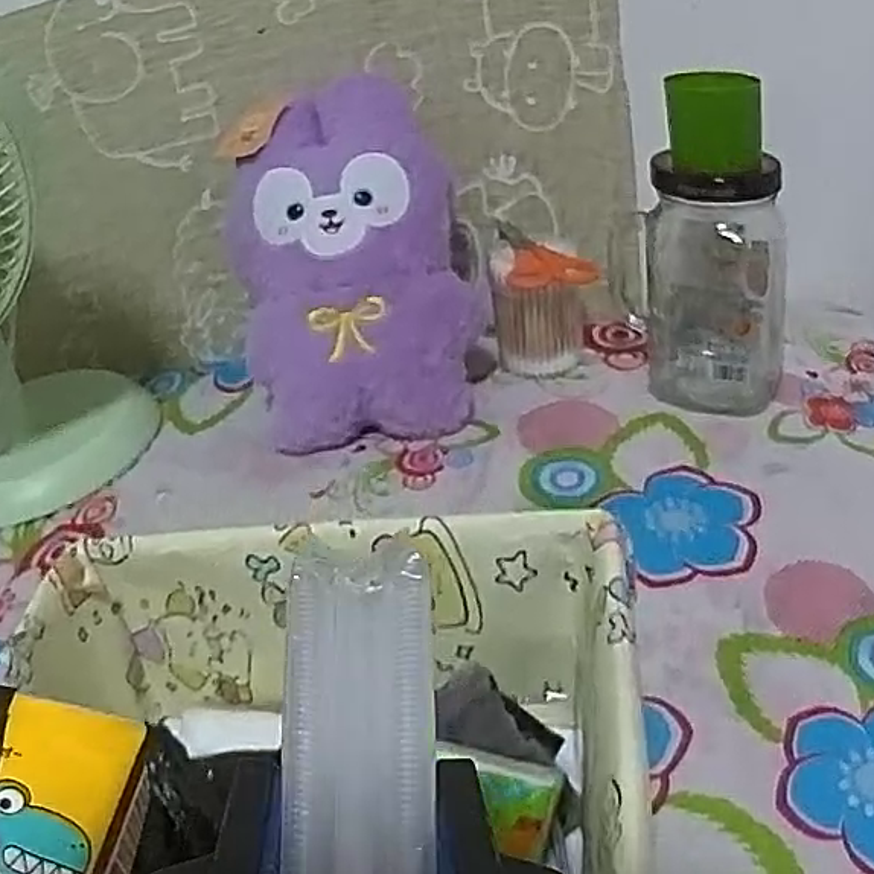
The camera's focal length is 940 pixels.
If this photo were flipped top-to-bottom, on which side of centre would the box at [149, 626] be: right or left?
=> left
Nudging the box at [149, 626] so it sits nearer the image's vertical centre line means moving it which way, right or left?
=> right
